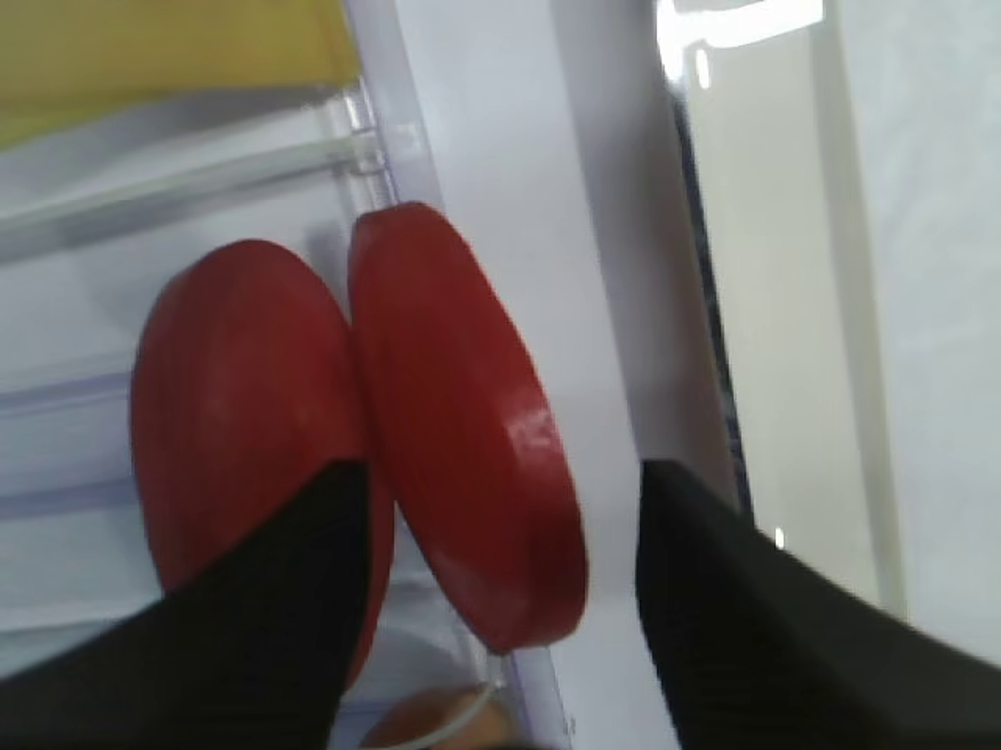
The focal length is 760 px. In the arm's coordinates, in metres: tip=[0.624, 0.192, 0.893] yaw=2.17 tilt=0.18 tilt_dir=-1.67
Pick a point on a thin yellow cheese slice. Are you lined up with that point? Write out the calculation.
Thin yellow cheese slice: at (171, 57)
Spot straight below the gripper: (509, 515)
Gap right in the image ≈ -0.056 m
Gap up in the image ≈ 0.071 m
Image right, in the arm's axes = (cos(yaw), sin(yaw)) = (cos(2.17), sin(2.17)) = (-0.564, 0.826)
Image up, in the arm's axes = (-sin(yaw), cos(yaw)) = (-0.826, -0.564)
Move = gap right * image right + gap up * image up = -0.056 * (-0.564, 0.826) + 0.071 * (-0.826, -0.564) = (-0.027, -0.086) m
New position = tip + move = (0.624, 0.192) + (-0.027, -0.086) = (0.597, 0.106) m
Distance to move = sqrt((-0.027)^2 + (-0.086)^2) = 0.090 m
Lined up (within 0.02 m)? 0.090 >= 0.02, so no
